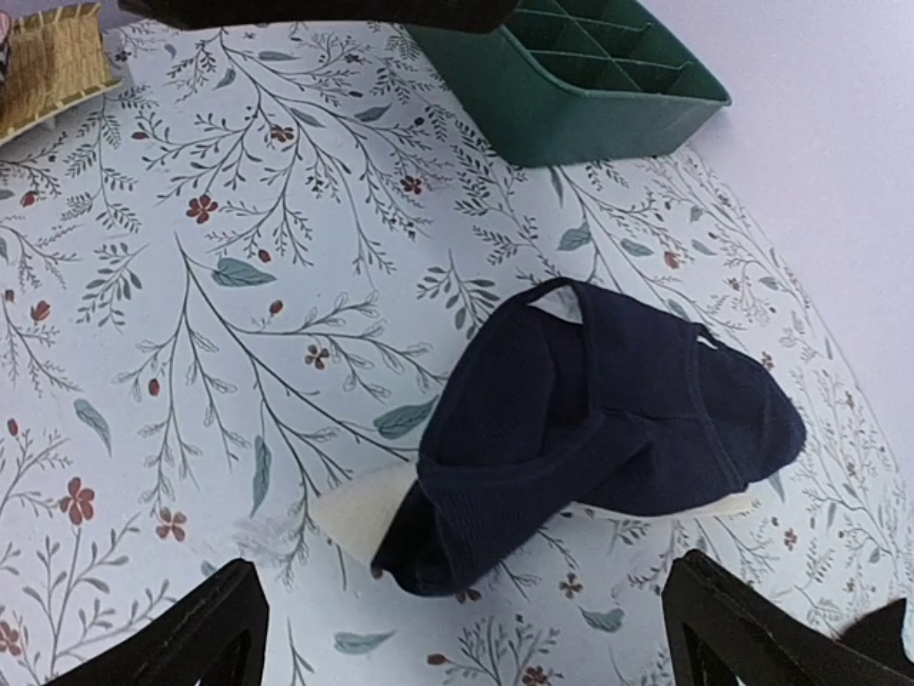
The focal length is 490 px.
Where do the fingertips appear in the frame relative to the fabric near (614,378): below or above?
Below

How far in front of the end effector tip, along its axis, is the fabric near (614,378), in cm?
Approximately 17.1cm

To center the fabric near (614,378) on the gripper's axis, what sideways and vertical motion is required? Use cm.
Right: 8.8cm / down: 4.7cm

